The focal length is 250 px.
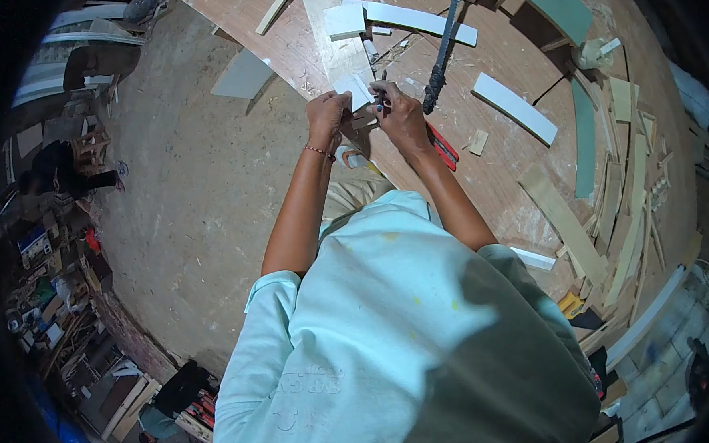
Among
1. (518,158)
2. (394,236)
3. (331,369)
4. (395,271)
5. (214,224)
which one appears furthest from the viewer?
(214,224)

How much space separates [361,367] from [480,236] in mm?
246

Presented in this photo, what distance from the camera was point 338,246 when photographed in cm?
29.4

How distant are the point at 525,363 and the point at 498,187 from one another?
0.38 metres

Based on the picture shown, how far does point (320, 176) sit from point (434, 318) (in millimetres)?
226

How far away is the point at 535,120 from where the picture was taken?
35.6cm

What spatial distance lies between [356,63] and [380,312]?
40.5 cm

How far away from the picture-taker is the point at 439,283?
225 mm

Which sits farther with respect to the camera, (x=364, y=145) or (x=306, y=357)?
(x=364, y=145)

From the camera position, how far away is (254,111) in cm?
119.5

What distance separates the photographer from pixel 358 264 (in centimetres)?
26.4

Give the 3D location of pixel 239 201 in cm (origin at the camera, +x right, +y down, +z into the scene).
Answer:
(-70.2, -12.7, 139.2)

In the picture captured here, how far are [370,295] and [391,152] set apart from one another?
1.012 feet

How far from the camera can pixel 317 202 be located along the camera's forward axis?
12.97 inches

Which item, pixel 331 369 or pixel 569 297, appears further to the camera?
pixel 569 297

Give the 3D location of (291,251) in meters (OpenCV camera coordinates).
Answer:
(-0.079, 0.037, 0.301)

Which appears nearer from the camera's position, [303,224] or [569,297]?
[303,224]

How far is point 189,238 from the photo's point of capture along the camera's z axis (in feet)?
5.40

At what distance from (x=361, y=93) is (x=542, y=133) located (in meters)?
0.36

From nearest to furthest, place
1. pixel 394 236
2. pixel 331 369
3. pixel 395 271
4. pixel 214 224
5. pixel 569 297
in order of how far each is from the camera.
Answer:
pixel 331 369, pixel 395 271, pixel 394 236, pixel 569 297, pixel 214 224

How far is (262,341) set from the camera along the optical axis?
7.87 inches

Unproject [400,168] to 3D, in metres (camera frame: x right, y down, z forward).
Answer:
(0.085, -0.100, 0.453)

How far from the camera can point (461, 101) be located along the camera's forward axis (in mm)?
389
